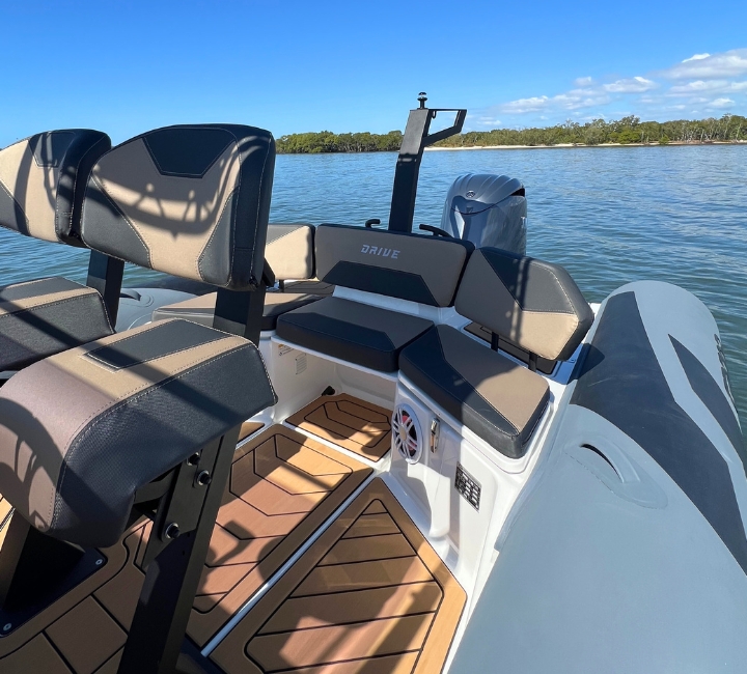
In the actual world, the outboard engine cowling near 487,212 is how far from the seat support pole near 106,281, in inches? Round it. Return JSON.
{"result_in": 88}
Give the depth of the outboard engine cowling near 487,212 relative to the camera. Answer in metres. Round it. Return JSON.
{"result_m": 3.33}
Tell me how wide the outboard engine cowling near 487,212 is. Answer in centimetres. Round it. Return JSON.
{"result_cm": 50}
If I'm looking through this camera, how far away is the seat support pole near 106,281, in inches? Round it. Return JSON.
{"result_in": 68}
